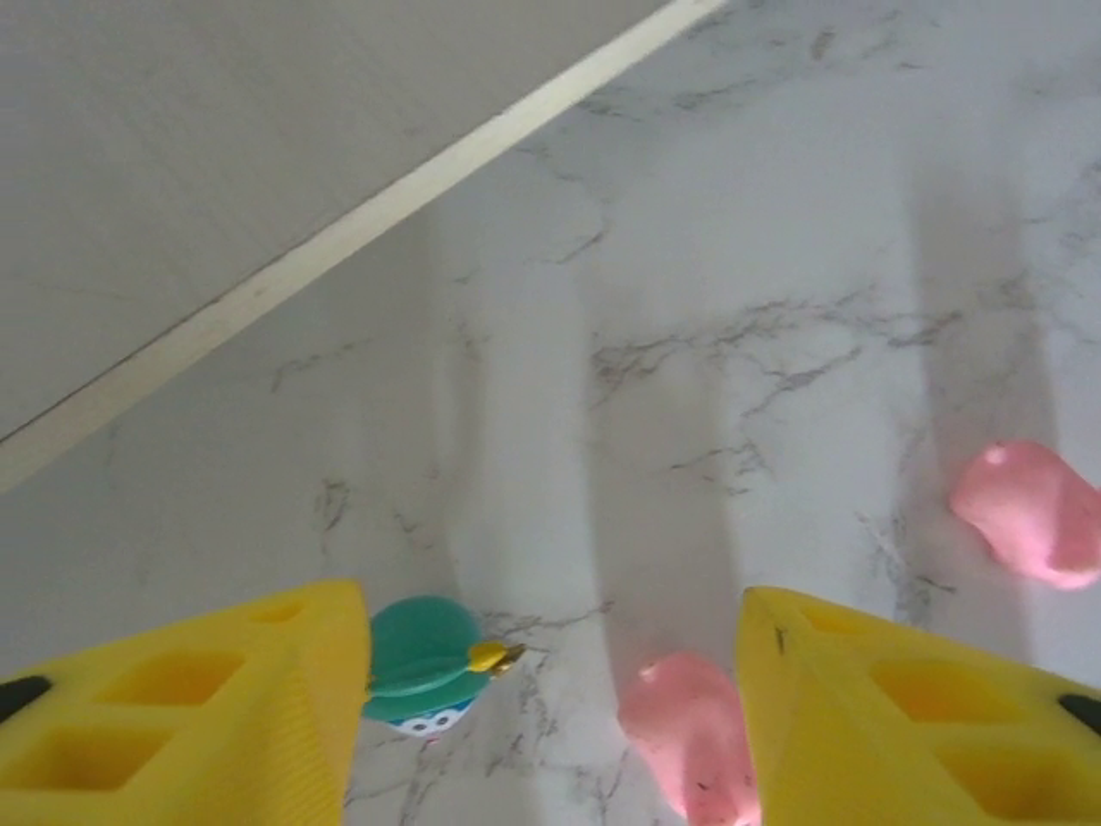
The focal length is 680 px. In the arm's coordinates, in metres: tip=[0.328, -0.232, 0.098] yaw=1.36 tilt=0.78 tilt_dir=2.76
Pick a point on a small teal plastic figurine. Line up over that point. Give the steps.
Small teal plastic figurine: at (434, 663)
Where the gripper would land: (503, 603)
Error right in the image ~ -0.017 m
Error up in the image ~ -0.011 m
Image right, in the arm's axes = (cos(yaw), sin(yaw)) = (cos(1.36), sin(1.36)) = (0.209, 0.978)
Image up, in the arm's axes = (-sin(yaw), cos(yaw)) = (-0.978, 0.209)
Move = error right * image right + error up * image up = -0.017 * (0.209, 0.978) + (-0.011) * (-0.978, 0.209) = (0.007, -0.019) m
Goal = tip + move = (0.328, -0.232) + (0.007, -0.019) = (0.335, -0.251) m
Distance to move = sqrt(0.007**2 + (-0.019)**2) = 0.02025 m
Already lined up (within 0.02 m)? 0.02025 >= 0.02, so no
